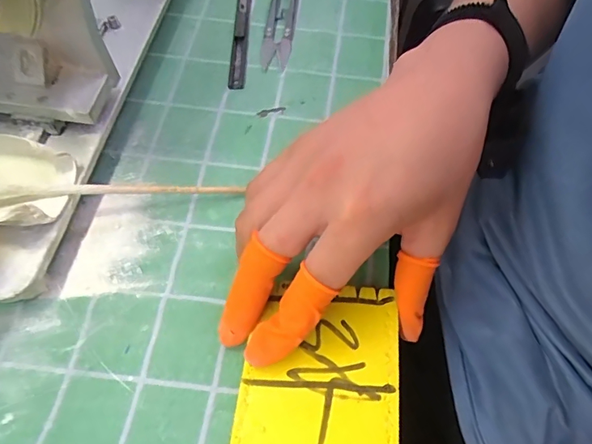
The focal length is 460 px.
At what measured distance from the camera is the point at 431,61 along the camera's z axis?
23.9 centimetres

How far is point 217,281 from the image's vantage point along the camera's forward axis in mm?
274

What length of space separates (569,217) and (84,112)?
0.309 m

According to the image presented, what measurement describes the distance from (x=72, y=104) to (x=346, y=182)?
18.5cm

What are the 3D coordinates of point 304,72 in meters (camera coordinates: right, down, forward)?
(0.007, -0.116, 0.358)

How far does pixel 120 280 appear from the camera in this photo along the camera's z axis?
27.6cm

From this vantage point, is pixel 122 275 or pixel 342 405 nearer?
pixel 342 405

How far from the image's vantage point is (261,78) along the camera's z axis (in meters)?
0.356

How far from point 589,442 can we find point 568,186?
0.593 feet

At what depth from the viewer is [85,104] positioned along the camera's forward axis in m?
0.290

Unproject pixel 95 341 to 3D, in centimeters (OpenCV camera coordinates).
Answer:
(-10.8, 6.6, 25.9)

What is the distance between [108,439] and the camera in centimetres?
23.2

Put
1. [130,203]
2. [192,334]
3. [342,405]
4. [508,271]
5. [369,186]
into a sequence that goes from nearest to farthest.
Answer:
[369,186] < [342,405] < [192,334] < [130,203] < [508,271]

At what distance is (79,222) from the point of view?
298 mm

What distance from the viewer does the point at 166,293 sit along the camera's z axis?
27.0cm

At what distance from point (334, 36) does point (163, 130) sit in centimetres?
16.0

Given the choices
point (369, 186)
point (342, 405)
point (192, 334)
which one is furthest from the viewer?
point (192, 334)

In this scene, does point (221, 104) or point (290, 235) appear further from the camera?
point (221, 104)

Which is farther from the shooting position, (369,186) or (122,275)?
(122,275)

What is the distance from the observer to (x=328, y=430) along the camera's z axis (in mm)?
219

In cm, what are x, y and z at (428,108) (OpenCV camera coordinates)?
(6.4, -5.4, 21.4)

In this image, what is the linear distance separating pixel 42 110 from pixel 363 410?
0.254m

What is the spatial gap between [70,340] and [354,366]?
155 mm
